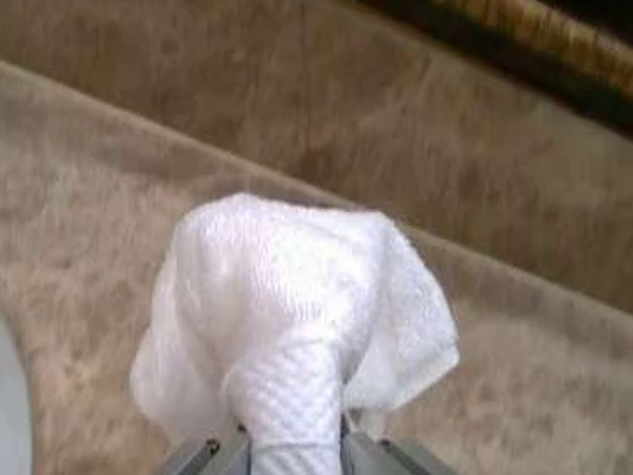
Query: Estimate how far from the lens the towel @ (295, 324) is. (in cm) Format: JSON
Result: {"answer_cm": 17.9}
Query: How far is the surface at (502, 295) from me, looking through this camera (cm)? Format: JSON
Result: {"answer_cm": 50.2}
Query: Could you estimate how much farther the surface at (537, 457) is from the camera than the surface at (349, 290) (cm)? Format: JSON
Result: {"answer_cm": 22.3}
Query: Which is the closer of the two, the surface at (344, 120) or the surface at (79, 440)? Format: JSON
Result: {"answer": "surface at (79, 440)"}
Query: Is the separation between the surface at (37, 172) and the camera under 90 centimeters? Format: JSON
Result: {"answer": true}
